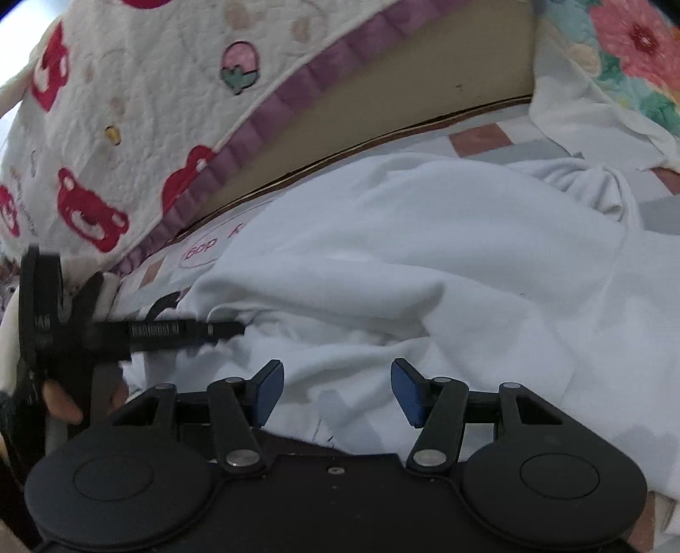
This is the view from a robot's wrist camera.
How far does the spot at pixel <478, 95> lie from the point of view of this shot (inches)? Round it.
Roughly 14 in.
Quick one: the spot at pixel <470, 524> or the spot at pixel <532, 89>, which is farther out from the camera?
Looks like the spot at pixel <532, 89>.
Is the spot at pixel <541, 407> more remote from the camera than the spot at pixel <365, 493>?
yes
